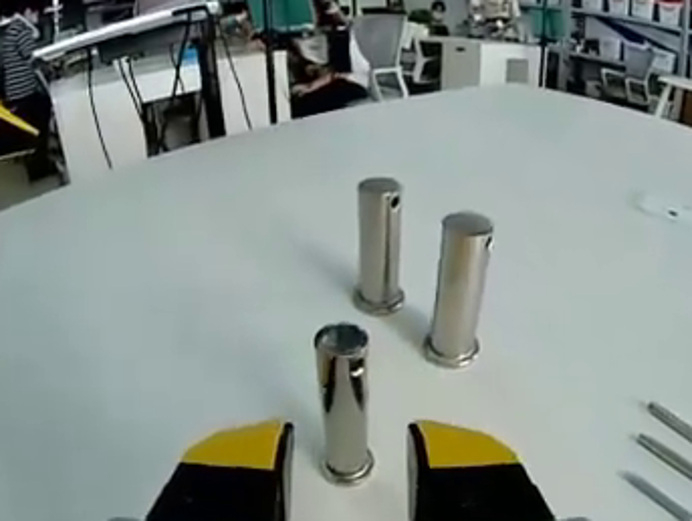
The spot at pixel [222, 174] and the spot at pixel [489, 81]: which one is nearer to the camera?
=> The spot at pixel [222, 174]
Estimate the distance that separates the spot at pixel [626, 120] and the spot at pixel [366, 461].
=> Approx. 79.4cm
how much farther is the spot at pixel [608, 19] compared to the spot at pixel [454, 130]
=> Approx. 316.9cm
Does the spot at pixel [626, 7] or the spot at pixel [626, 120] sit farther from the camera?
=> The spot at pixel [626, 7]
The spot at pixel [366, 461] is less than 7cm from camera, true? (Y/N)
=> N
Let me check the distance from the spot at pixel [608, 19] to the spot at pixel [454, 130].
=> Approx. 503.5cm
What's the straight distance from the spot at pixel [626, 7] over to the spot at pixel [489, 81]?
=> Approx. 248.0cm
